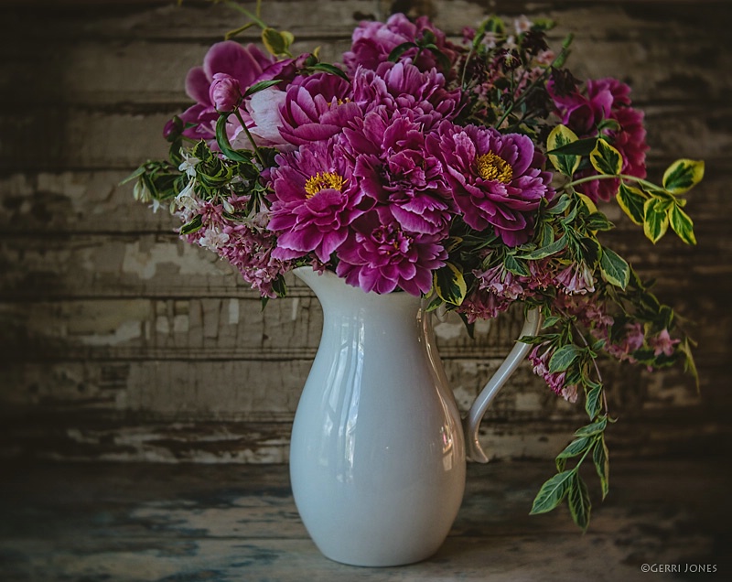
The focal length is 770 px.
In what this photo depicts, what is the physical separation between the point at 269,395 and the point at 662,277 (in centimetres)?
64

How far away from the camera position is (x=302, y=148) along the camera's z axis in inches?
27.5

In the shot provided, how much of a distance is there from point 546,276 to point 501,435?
55 cm

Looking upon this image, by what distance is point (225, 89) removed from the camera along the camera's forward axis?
706mm

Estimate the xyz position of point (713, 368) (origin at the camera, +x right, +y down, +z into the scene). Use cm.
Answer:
(55, 12, 122)

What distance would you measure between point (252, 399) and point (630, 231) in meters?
0.64

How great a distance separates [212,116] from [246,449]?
1.96 feet

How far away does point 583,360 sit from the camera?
0.75 metres

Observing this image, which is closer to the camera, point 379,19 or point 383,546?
point 383,546

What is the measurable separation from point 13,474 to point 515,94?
92cm

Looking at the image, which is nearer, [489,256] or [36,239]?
[489,256]

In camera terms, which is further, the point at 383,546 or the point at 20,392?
the point at 20,392

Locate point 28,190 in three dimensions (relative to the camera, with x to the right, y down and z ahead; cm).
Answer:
(-52, -16, 119)

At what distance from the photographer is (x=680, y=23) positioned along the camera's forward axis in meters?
1.19

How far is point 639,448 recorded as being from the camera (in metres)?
1.22

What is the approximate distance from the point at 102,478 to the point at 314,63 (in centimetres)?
71

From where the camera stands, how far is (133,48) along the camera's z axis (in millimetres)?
1175

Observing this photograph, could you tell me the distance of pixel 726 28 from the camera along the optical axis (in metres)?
1.20

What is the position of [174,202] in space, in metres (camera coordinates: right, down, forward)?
(-0.19, -0.09, 0.76)

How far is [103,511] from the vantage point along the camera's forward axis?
39.8 inches

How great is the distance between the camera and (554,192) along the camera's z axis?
0.71 m
